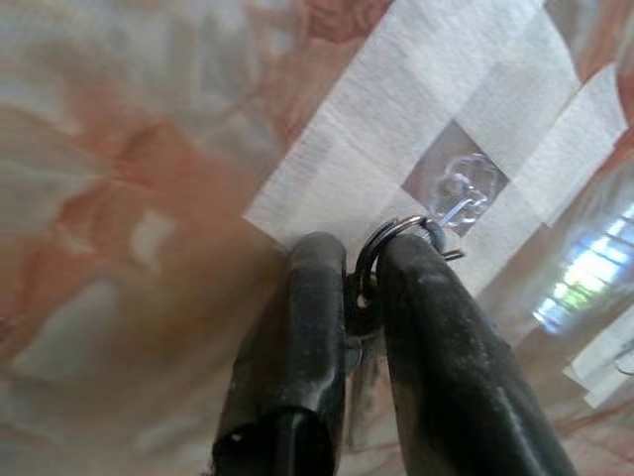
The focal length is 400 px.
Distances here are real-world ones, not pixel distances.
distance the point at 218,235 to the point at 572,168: 12 centimeters
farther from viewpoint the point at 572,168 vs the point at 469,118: The point at 572,168
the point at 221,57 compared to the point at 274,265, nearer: The point at 221,57
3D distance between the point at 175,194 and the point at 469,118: 8 centimeters
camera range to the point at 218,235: 10 centimeters
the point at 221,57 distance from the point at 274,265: 5 centimeters
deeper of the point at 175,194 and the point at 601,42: The point at 601,42
